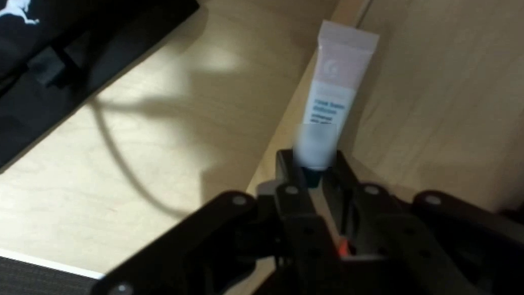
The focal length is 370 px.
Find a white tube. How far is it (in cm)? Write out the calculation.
Location: (337, 73)
Edge pixels: (309, 168), (351, 27)
Span in the image = sqrt((351 - 309)**2 + (168 - 27)**2) = 147 px
Real span ~ 5.8 cm
Distance = focal length * real span / span in the image = 370 * 5.8 / 147 = 14.6 cm
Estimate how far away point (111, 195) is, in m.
0.243
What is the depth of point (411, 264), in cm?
8.5
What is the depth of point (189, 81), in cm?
22.4
